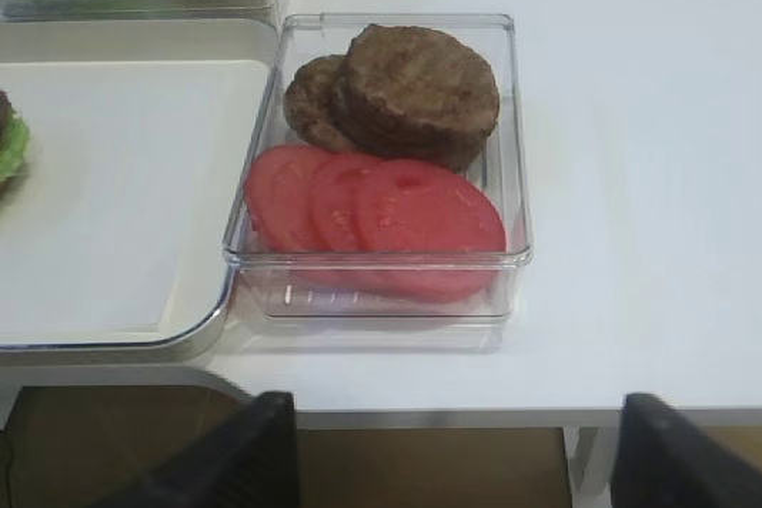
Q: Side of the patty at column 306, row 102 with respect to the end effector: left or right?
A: left
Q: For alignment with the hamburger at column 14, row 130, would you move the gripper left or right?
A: left
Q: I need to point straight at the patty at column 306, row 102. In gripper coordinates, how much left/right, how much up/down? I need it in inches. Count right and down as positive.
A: -3.2, -1.2
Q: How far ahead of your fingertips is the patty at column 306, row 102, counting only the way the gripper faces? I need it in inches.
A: 11.1
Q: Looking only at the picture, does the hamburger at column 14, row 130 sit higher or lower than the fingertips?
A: higher
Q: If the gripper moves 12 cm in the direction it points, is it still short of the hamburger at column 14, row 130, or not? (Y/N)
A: Y
